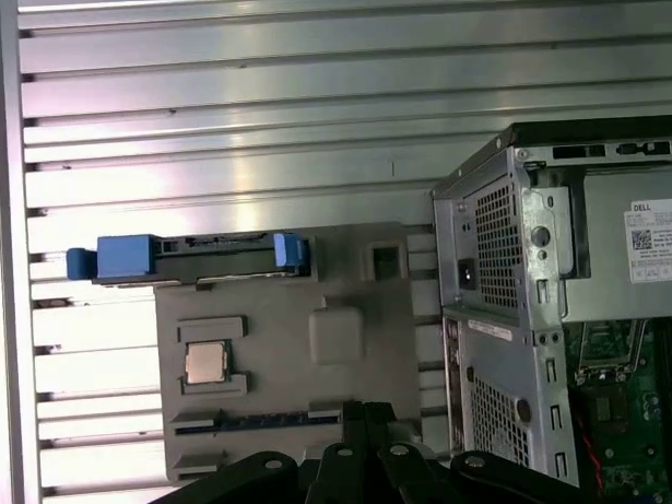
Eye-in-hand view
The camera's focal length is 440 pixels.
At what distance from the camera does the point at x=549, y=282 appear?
20.8 cm
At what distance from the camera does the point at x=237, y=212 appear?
38.0 cm
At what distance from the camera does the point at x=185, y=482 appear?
34.1 cm
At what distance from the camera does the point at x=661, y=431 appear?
35.9 cm
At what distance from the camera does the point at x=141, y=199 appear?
37.9 cm
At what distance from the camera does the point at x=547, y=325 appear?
20.7 cm
